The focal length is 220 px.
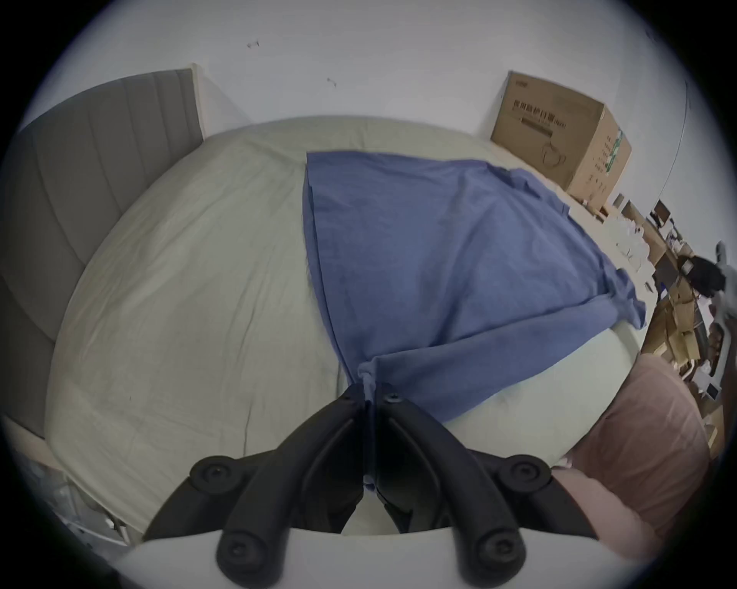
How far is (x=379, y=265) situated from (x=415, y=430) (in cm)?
14.9

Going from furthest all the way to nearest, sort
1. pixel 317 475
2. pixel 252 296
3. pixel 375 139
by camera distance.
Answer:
pixel 375 139 > pixel 252 296 > pixel 317 475

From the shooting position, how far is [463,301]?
177 millimetres

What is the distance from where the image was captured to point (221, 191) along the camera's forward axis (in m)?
0.270

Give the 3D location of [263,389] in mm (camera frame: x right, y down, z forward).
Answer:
(-68, 61, 123)

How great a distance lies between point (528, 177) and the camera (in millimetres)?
390

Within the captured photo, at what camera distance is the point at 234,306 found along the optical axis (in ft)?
0.512

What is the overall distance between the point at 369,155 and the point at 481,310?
13.25 inches

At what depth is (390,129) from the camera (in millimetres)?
593

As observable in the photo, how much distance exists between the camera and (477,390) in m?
0.132

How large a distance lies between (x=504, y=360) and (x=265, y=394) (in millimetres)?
172

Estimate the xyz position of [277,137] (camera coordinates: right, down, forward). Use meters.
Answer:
(-0.252, -0.434, 0.464)

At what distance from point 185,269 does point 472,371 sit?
0.915 ft

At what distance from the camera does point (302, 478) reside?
0.044 meters

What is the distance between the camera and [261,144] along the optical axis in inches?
16.80

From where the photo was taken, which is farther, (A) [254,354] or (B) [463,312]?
(B) [463,312]

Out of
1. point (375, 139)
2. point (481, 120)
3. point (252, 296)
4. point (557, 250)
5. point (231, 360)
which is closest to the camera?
point (231, 360)

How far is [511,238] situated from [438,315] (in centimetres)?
19.1

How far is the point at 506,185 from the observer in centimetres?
38.3

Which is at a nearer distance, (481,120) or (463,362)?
(463,362)

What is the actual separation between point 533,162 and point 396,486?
50.12 inches

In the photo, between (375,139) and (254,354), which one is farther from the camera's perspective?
(375,139)

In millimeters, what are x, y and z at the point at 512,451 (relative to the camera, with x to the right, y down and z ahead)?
(102, 111, 106)
